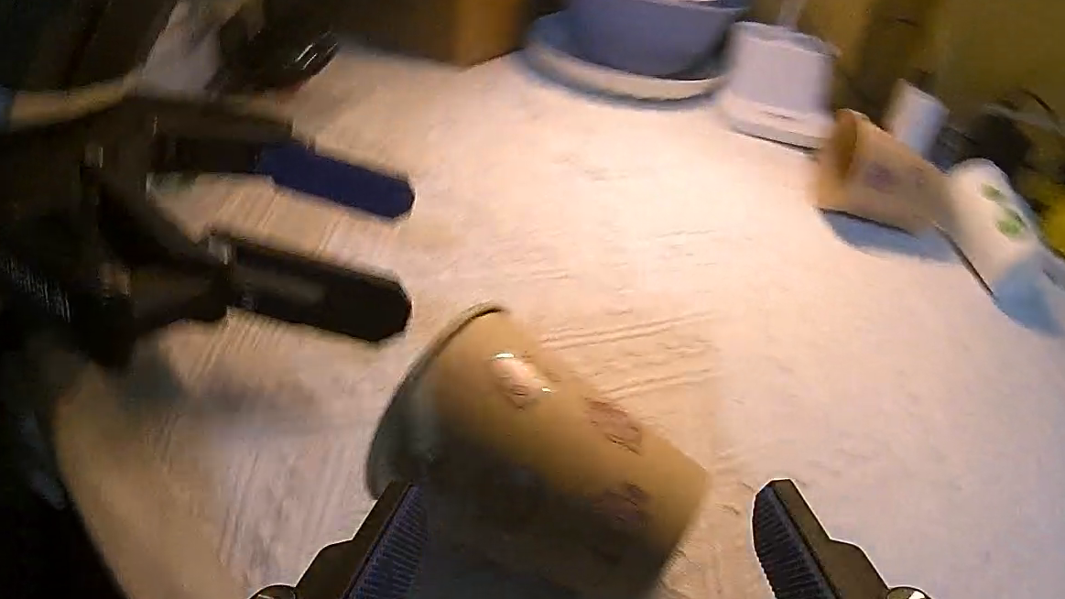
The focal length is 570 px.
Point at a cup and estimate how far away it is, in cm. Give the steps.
Position in the image: (544, 462)
Opposite edges: (403, 378), (675, 553)
Size in the image = √((675 − 403)² + (553 − 378)²) = 323 px
Real size ≈ 8.4 cm
Distance from the camera = focal length × real size / size in the image = 570 × 8.4 / 323 = 14.8 cm
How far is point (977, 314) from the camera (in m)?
0.311
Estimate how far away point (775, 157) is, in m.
0.402
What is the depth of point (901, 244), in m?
0.351
